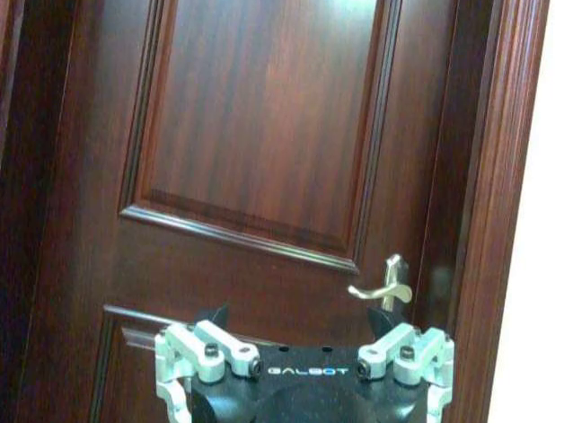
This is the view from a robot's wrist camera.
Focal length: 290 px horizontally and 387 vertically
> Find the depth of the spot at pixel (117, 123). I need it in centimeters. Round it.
about 52 cm
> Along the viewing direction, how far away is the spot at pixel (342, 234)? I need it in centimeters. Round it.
about 56 cm
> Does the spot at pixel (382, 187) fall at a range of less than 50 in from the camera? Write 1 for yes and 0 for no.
1
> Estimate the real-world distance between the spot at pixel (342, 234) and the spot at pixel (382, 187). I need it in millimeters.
about 104 mm
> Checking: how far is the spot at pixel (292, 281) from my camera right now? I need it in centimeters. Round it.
about 55 cm
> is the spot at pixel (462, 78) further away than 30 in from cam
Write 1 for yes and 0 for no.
0
